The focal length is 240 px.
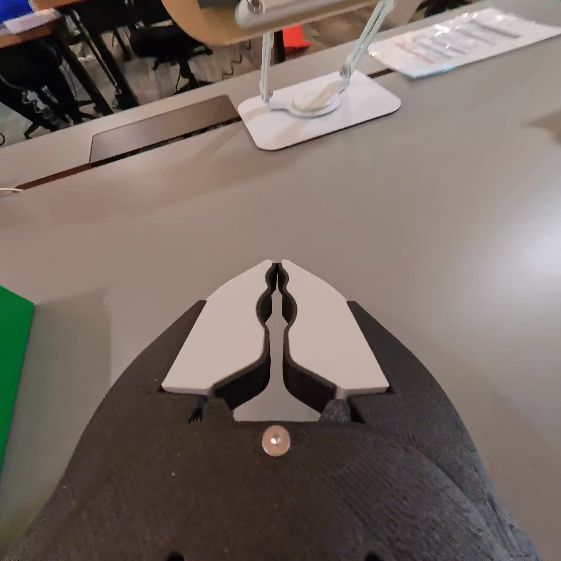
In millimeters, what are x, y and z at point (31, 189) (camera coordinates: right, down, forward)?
(-379, -139, 359)

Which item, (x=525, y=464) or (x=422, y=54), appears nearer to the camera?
(x=525, y=464)

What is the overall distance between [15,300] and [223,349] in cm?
27.8

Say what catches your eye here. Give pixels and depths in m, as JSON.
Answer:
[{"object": "bare grey table", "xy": [394, 227], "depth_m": 0.239}, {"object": "green bin", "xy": [12, 364], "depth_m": 0.202}, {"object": "plastic-covered sheet", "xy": [455, 39], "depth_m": 0.436}]

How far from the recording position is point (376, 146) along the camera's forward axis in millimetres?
309

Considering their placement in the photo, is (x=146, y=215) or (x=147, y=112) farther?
(x=147, y=112)

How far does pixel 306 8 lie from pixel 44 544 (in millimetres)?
352

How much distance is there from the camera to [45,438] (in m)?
0.18

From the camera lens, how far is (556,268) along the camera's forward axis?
0.645 ft

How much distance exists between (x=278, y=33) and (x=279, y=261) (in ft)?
6.51

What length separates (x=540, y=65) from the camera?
1.172 feet

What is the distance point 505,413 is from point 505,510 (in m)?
0.05

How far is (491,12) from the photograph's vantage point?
474 mm

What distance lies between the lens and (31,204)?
1.110 ft

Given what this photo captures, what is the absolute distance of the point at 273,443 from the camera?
0.05 m

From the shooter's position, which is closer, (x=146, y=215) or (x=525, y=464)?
(x=525, y=464)

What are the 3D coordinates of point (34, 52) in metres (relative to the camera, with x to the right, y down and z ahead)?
(-1.126, -1.047, 1.080)

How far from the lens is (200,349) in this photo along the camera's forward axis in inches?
2.95
